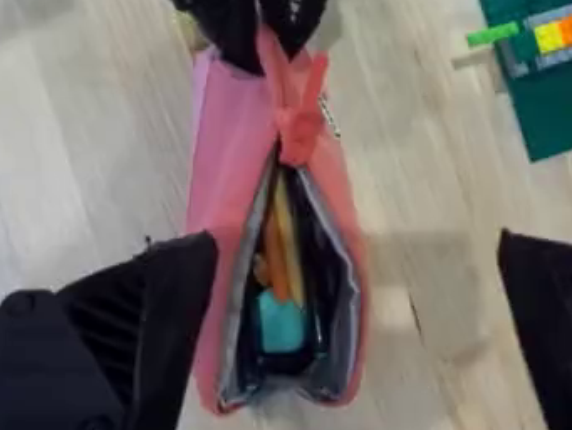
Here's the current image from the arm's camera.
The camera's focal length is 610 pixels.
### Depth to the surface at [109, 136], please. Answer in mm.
About 405 mm.

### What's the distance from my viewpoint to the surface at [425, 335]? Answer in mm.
About 409 mm.

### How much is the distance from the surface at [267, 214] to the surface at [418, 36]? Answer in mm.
About 166 mm.

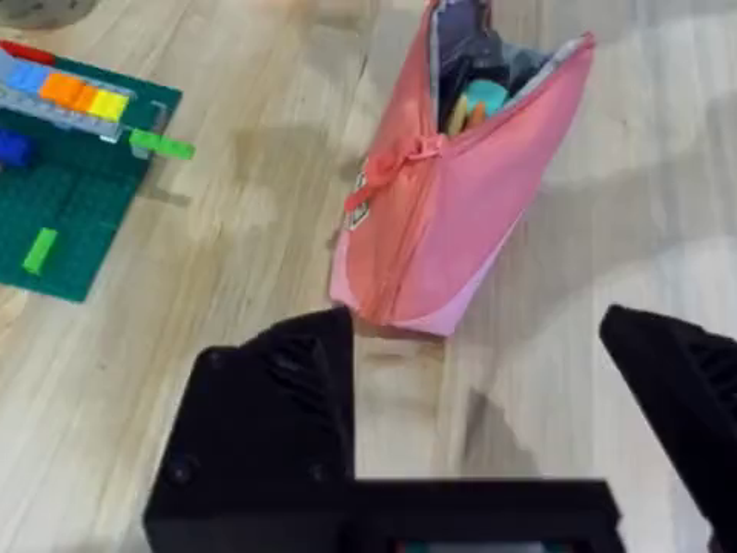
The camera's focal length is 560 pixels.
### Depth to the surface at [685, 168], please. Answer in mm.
About 438 mm.

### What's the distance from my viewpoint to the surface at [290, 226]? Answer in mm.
About 343 mm.

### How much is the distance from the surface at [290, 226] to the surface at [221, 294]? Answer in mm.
About 61 mm.

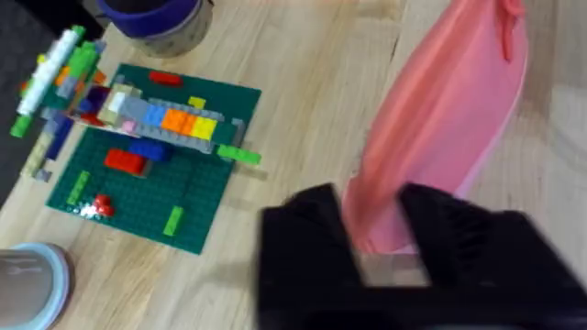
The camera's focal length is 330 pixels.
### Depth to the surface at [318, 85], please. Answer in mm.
About 316 mm.

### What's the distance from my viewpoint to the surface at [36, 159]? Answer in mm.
About 226 mm.

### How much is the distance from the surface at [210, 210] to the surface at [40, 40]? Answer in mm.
About 1796 mm.

